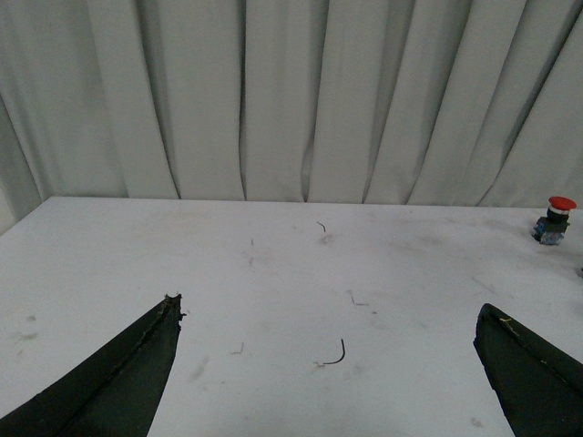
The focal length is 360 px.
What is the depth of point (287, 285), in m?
0.496
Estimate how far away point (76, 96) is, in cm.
56.9
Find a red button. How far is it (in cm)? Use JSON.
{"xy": [555, 221], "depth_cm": 58.6}
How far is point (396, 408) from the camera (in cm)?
34.6
